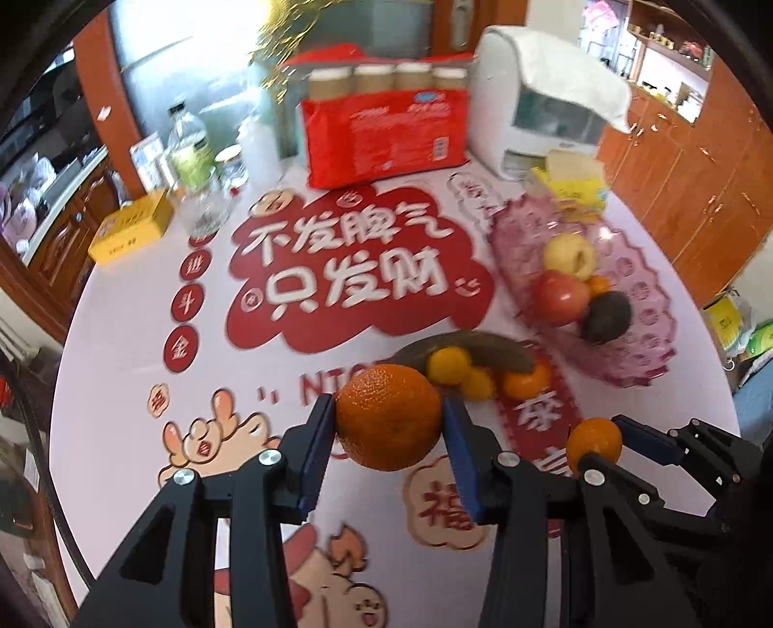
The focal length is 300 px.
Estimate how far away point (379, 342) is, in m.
0.299
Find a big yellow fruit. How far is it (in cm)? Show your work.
Location: (387, 410)
Edge pixels: (336, 417), (441, 417)
Size in pixels = 441 - 336 = 105 px
True size ≈ 4.0 cm
Distance from the camera = focal length × true size / size in pixels = 300 × 4.0 / 105 = 11.4 cm
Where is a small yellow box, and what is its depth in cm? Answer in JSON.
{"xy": [138, 223], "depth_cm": 35.2}
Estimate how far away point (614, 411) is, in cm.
25.6
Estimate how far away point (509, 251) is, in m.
0.313
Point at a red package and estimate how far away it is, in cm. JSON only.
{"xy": [363, 138], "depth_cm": 36.8}
